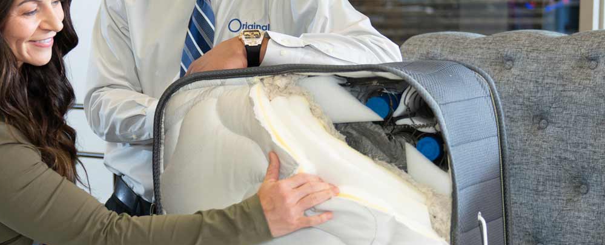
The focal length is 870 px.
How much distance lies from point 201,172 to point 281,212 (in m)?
0.16

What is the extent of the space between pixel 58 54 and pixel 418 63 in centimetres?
58

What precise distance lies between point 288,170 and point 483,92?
0.90 ft

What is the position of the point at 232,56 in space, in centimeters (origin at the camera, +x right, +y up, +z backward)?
(-10, 9, -121)

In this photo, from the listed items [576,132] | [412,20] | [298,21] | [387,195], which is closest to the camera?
[387,195]

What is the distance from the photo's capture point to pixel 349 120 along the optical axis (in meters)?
1.13

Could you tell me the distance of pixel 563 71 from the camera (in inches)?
71.2

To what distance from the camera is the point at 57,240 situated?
3.76ft

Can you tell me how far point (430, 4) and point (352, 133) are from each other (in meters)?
2.22

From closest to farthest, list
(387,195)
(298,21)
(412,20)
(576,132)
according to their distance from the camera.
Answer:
1. (387,195)
2. (298,21)
3. (576,132)
4. (412,20)

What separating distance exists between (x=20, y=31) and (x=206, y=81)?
27cm

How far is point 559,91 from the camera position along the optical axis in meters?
1.80

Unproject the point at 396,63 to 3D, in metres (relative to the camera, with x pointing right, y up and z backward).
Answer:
(0.12, 0.08, -1.11)

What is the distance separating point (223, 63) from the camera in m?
1.21

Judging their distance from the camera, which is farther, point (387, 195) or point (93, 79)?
point (93, 79)

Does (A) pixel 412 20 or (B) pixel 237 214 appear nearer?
(B) pixel 237 214

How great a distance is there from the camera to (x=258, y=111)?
112 centimetres

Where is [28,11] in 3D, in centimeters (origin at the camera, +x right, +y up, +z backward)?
(-39, 16, -120)

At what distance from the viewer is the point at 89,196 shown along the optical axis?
1.16m

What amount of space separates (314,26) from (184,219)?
15.9 inches

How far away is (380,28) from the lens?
11.1 feet

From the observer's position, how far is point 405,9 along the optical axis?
3338mm

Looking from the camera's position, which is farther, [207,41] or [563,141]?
[563,141]
